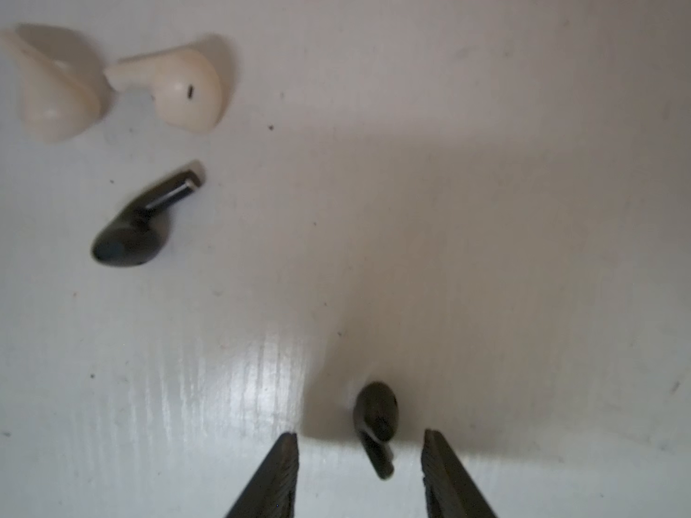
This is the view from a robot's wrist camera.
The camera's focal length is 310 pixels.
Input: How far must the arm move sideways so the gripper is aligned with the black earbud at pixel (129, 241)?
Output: About 5.8 cm left, I think.
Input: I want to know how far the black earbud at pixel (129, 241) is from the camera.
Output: Close to 8.0 cm.
